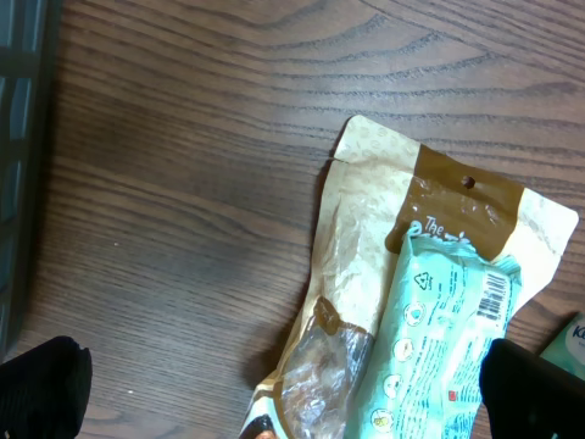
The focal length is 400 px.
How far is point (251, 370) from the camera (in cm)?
26.3
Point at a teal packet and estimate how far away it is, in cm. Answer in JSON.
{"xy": [453, 292], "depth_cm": 20.6}
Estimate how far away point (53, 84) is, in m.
0.212
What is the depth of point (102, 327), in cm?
25.3
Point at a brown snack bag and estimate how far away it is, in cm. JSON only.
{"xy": [399, 187], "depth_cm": 21.5}
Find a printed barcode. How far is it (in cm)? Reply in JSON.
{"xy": [494, 294], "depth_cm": 21.4}
